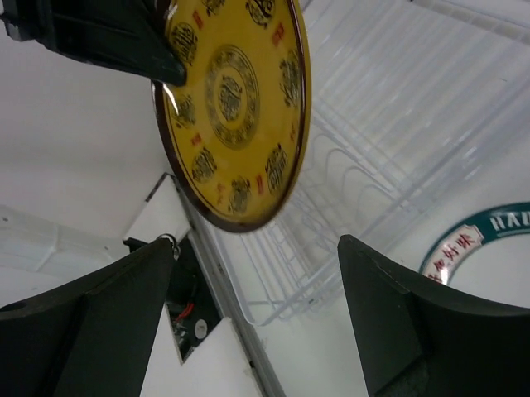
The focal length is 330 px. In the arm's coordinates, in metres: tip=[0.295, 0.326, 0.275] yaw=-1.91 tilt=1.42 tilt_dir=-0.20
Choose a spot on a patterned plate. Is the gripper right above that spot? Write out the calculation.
Patterned plate: at (234, 126)
Spot straight below the gripper: (429, 310)
Offset right in the picture ~ -0.015 m
Offset up in the picture ~ 0.075 m
Picture right, in the arm's axes = (cos(yaw), sin(yaw)) = (cos(-1.91), sin(-1.91)) = (-0.333, -0.943)
Picture up, in the arm's axes = (-sin(yaw), cos(yaw)) = (0.943, -0.333)
Move = offset right * picture right + offset up * picture up = -0.015 * (-0.333, -0.943) + 0.075 * (0.943, -0.333) = (0.076, -0.011) m
New position = tip + move = (0.295, 0.326) + (0.076, -0.011) = (0.371, 0.315) m
Distance to move = sqrt(0.076**2 + (-0.011)**2) = 0.077 m
Lined up (within 0.02 m)? 0.077 >= 0.02, so no
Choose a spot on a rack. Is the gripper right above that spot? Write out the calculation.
Rack: at (422, 82)
Spot straight below the gripper: (429, 310)
Offset right in the picture ~ 0.056 m (as if seen from straight overhead; perspective puts the point's pixel left of the landing spot)
Offset up in the picture ~ 0.258 m
Picture right, in the arm's axes = (cos(yaw), sin(yaw)) = (cos(-1.91), sin(-1.91)) = (-0.333, -0.943)
Picture up, in the arm's axes = (-sin(yaw), cos(yaw)) = (0.943, -0.333)
Move = offset right * picture right + offset up * picture up = 0.056 * (-0.333, -0.943) + 0.258 * (0.943, -0.333) = (0.225, -0.139) m
New position = tip + move = (0.295, 0.326) + (0.225, -0.139) = (0.520, 0.187) m
Distance to move = sqrt(0.225**2 + (-0.139)**2) = 0.264 m
Lined up (within 0.02 m)? 0.264 >= 0.02, so no
